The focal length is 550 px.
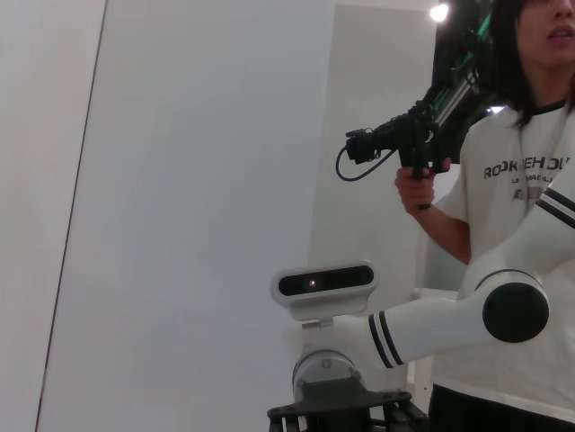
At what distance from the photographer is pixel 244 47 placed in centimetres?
95.1

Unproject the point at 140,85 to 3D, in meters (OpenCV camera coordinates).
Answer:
(-0.237, -0.222, 0.924)

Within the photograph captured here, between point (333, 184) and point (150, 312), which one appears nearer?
point (150, 312)

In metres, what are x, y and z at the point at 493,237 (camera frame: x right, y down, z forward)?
(0.415, 0.038, 1.079)

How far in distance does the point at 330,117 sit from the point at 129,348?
4.198ft

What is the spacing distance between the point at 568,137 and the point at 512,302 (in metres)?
0.571

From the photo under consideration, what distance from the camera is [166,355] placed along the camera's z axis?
0.812m

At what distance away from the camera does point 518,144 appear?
109.2 centimetres

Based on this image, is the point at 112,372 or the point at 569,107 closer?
the point at 112,372

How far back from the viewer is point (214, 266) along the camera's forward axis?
33.52 inches

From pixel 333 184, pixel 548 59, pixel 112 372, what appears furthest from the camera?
pixel 333 184

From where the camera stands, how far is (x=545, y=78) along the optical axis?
104.7cm

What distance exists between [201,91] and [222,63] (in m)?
0.062

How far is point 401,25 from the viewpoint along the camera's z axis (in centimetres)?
197.3

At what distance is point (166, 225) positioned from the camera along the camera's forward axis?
86.6 centimetres

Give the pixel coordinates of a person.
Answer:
(512,207)

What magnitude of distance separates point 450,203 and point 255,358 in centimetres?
59.4

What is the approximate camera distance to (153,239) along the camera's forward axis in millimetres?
859
